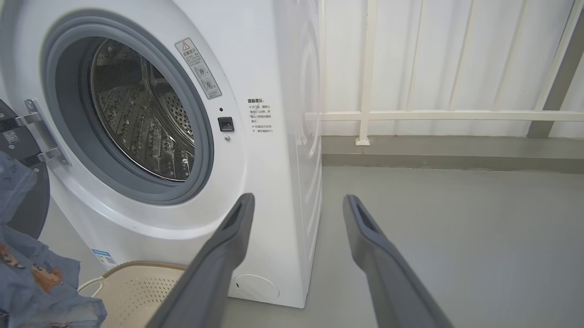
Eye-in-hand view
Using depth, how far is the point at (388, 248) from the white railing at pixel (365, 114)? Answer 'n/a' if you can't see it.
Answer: 1026 mm
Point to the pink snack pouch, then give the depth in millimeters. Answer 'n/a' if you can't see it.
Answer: n/a
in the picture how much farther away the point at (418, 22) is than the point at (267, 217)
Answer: 462 mm
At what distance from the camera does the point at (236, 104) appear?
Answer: 312 mm
